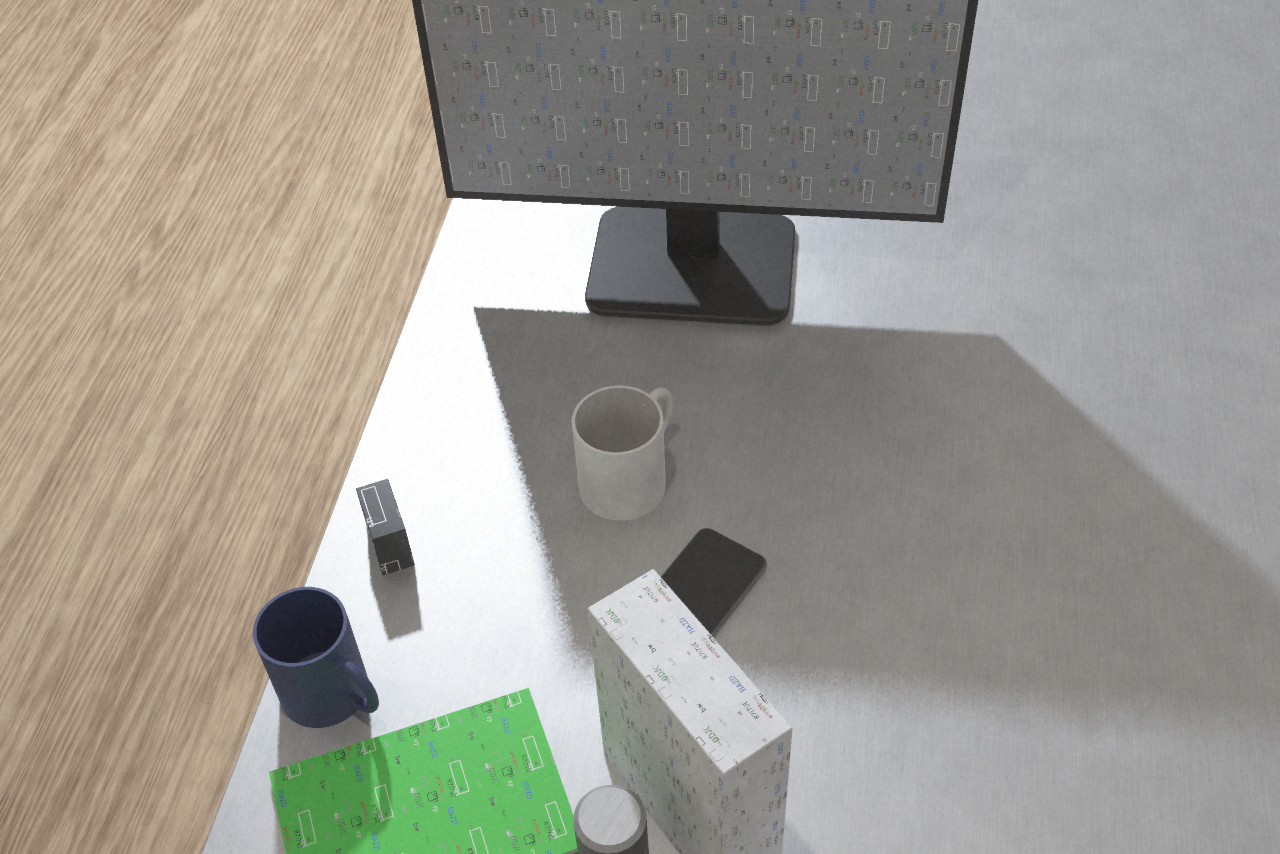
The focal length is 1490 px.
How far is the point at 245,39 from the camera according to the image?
3.082m

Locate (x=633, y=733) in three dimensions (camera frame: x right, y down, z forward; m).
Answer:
(-0.005, 0.235, 1.141)

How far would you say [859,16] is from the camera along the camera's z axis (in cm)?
136.7

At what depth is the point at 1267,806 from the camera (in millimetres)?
1204

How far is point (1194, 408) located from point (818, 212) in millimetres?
424

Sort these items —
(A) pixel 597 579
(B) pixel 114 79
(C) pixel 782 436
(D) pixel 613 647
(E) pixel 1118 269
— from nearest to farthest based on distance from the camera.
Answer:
(D) pixel 613 647, (A) pixel 597 579, (C) pixel 782 436, (E) pixel 1118 269, (B) pixel 114 79

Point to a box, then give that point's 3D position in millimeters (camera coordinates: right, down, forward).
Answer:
(687, 725), at (32, 204, 1020)

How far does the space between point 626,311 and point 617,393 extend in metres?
0.206

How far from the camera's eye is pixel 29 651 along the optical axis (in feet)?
6.981

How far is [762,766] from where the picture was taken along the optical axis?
3.373 ft

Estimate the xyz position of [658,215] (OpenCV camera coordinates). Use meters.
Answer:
(0.021, -0.238, 1.679)

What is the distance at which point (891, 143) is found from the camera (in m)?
1.473

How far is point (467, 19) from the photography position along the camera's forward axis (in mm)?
1420

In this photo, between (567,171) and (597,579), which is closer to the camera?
(597,579)

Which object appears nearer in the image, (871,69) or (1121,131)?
(871,69)

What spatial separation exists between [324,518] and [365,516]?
936mm

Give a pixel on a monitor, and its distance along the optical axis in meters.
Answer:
(699, 129), 1.487 meters

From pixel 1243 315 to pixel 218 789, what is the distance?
1.395 metres

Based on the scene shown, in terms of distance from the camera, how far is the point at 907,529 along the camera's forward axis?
1.396m
